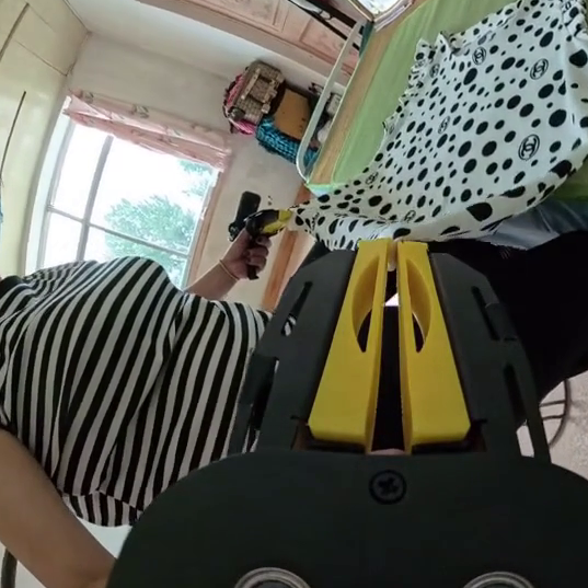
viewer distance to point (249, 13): 161.8 centimetres
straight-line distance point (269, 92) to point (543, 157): 254.4 centimetres
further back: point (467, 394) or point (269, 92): point (269, 92)
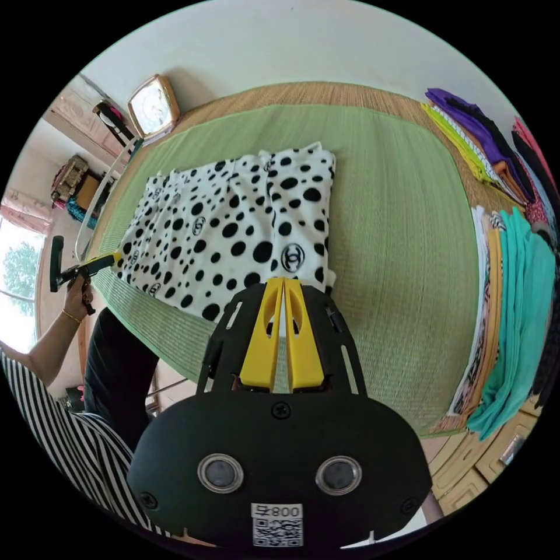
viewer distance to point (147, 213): 34.0 centimetres
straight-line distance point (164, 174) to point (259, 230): 47.3 centimetres
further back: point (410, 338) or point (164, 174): point (164, 174)
